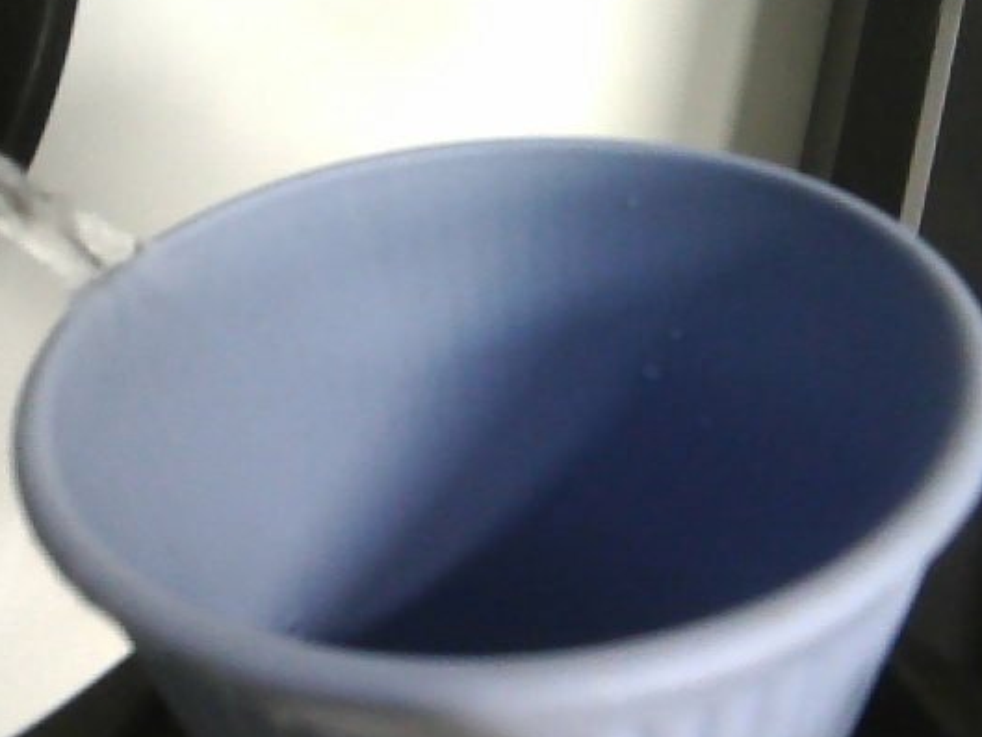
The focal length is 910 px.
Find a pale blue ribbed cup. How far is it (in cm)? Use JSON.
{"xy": [509, 487], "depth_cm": 13.6}
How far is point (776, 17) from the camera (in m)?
0.355
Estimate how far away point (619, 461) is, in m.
0.137
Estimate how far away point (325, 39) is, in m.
0.361
